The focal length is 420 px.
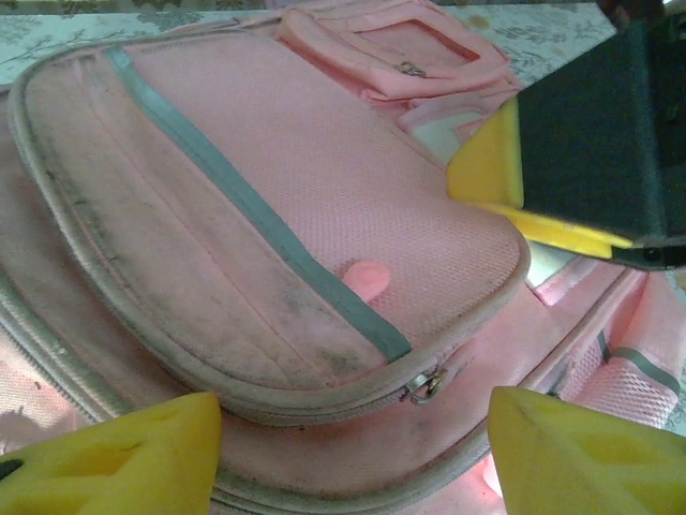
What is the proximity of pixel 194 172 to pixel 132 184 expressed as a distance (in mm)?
21

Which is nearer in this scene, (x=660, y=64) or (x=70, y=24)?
(x=660, y=64)

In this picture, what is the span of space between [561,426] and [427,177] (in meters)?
0.123

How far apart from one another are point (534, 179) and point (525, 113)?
21 millimetres

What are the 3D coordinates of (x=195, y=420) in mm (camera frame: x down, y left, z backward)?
(31, 29, -79)

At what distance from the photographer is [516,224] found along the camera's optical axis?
0.559 feet

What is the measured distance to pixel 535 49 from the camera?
0.499 metres

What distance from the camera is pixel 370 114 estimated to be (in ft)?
0.666

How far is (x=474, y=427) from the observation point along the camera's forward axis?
0.437 ft

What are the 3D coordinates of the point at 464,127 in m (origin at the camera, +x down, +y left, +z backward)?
(-0.071, -0.064, -0.227)

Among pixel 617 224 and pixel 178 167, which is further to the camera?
pixel 178 167

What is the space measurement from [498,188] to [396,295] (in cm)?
4.7

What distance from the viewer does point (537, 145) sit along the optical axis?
124 mm

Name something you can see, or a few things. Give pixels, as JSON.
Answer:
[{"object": "student bag", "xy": [268, 215]}]

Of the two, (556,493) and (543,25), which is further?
(543,25)

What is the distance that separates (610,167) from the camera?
11.3 cm

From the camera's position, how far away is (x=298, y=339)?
11.8cm

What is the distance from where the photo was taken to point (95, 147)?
14.8 cm
